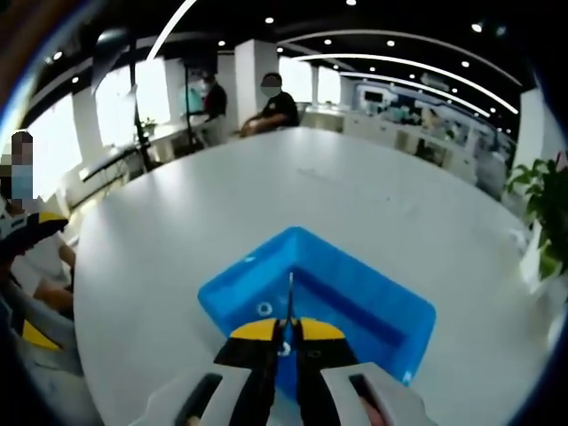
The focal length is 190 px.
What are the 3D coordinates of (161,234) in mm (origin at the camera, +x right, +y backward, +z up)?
(-213, -274, -14)

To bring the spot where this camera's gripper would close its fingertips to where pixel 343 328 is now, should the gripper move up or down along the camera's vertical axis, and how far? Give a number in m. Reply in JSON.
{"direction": "down", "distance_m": 0.038}

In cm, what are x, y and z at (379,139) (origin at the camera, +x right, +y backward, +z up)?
(119.2, -201.6, 111.4)

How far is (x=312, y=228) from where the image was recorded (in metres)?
0.284

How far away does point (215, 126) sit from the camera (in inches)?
76.05

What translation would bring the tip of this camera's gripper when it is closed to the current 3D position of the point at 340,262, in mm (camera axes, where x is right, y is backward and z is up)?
(47, -46, 28)

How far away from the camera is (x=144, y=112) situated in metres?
2.343

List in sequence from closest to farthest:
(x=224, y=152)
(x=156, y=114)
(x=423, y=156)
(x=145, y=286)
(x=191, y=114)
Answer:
1. (x=145, y=286)
2. (x=224, y=152)
3. (x=191, y=114)
4. (x=156, y=114)
5. (x=423, y=156)

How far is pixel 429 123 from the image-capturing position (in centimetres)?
306.5

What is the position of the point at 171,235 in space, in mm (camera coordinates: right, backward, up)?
(-190, -272, -15)

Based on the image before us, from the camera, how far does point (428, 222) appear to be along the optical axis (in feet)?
0.976

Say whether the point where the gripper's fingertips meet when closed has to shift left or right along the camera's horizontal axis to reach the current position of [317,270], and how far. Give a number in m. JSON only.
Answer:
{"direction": "right", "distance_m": 0.029}

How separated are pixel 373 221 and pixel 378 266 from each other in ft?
0.334

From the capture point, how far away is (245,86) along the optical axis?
291.3 cm

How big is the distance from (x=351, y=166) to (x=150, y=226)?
1.705ft

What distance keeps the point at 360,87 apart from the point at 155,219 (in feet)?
18.929

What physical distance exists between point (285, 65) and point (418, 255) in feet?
16.628

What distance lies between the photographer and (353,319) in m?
0.166

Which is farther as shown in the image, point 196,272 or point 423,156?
point 423,156

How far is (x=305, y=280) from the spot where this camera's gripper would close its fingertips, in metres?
0.080

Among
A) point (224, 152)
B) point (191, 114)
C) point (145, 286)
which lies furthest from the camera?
point (191, 114)

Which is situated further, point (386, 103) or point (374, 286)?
point (386, 103)

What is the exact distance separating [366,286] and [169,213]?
14.03 inches

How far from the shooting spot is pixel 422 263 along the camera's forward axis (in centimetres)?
22.1

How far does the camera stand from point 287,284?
202 mm

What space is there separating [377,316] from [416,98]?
5.342 m

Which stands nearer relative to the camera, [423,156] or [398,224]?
[398,224]
